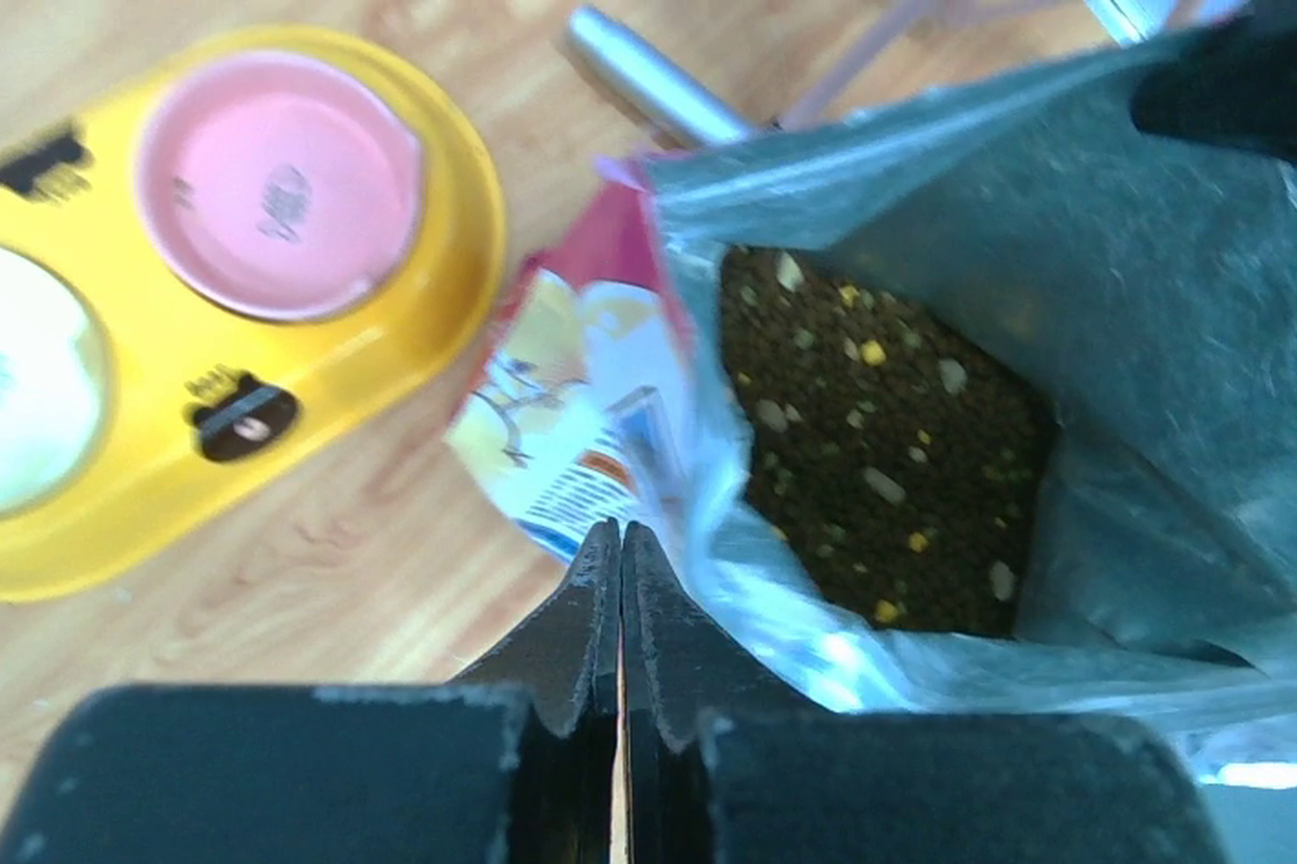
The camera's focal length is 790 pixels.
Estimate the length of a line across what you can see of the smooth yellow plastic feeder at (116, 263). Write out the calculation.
Physical span ~ 19.3 cm
Edge pixels: (45, 136), (245, 495)
Span in pixels = sqrt((245 - 45)**2 + (495 - 136)**2) = 411 px
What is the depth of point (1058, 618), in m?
0.325
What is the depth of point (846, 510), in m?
0.366
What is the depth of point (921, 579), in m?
0.364
